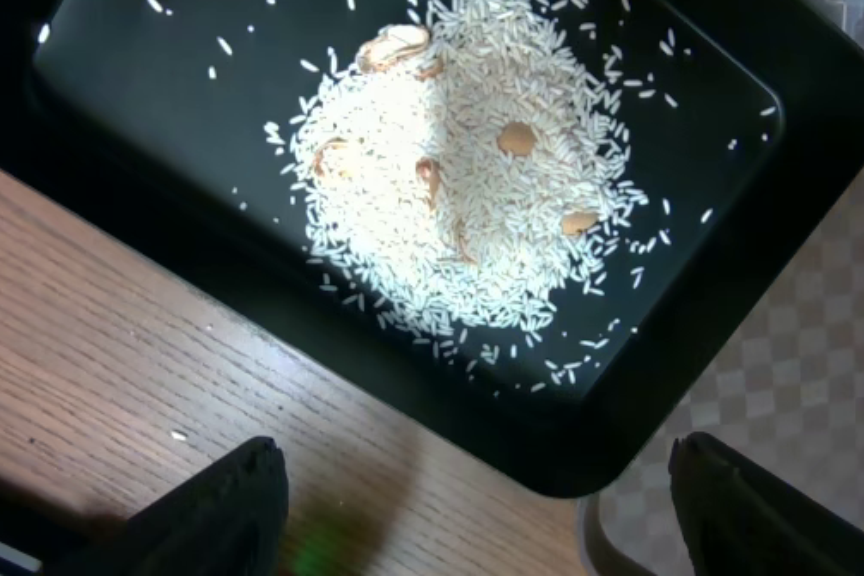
What distance separates the black tray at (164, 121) from the camera?
1: 3.9 inches
2: 8.1 inches
Answer:
2
Could you work out how far sideways the hand has to go to line up with the black tray?
1: right by 4.5 inches
2: left by 4.5 inches
Answer:
2
vertical offset, wrist-cam image, gripper line to the black tray
1: up by 1.2 inches
2: down by 1.2 inches
Answer:
1
